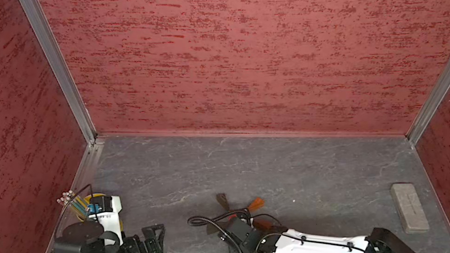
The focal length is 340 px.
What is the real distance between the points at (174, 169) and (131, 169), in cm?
14.5
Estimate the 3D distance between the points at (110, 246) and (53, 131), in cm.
60.1
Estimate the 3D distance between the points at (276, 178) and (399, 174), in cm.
41.8
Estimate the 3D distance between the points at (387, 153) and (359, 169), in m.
0.14
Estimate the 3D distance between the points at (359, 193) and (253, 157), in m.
0.37
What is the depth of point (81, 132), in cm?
121.6
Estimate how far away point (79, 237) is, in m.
0.49
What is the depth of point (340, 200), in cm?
107.0
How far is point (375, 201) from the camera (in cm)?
106.1
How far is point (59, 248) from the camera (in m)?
0.47
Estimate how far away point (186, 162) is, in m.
1.16
